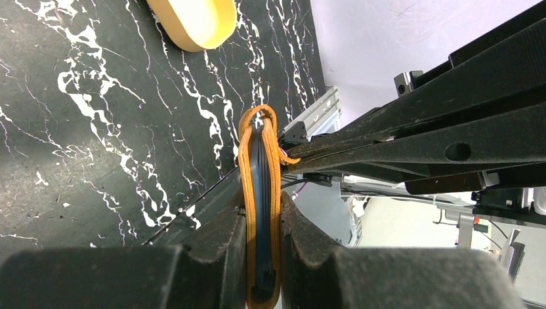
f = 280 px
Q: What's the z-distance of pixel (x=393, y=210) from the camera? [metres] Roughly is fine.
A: That's 3.14 metres.
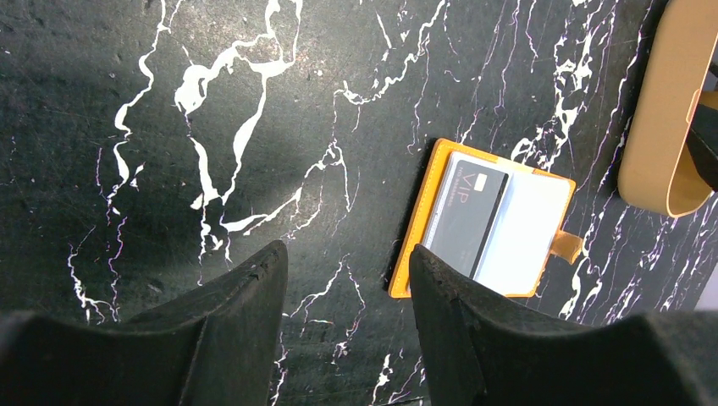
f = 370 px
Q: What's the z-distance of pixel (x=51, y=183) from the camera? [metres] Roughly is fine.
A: That's 0.14 metres.
